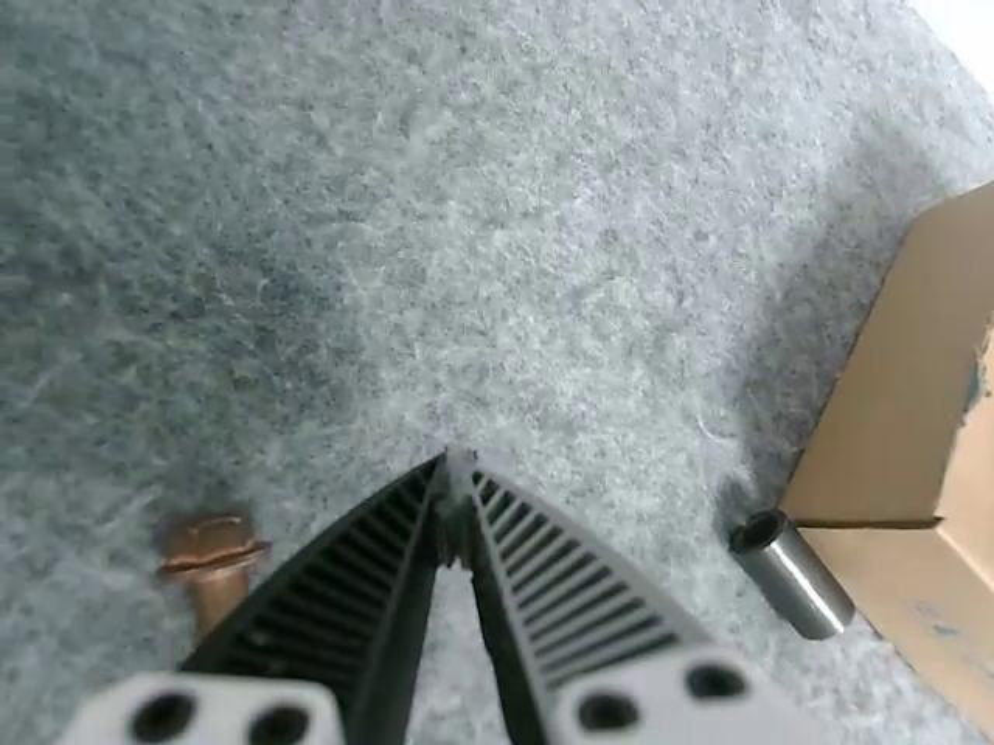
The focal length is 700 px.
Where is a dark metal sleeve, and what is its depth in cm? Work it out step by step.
Pixel: (792, 576)
Opposite edges: (766, 597), (818, 557)
Span in pixels = √((818 − 766)² + (597 − 557)²) = 66 px
True span ≈ 1.8 cm
Depth = focal length × true span / span in pixels = 700 × 1.8 / 66 = 19.1 cm
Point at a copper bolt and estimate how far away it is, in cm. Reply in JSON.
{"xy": [210, 556], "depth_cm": 12.9}
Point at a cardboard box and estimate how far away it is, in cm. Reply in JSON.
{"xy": [909, 419], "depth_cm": 19.3}
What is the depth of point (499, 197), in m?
0.19
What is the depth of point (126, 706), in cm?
7.0
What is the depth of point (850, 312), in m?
0.24
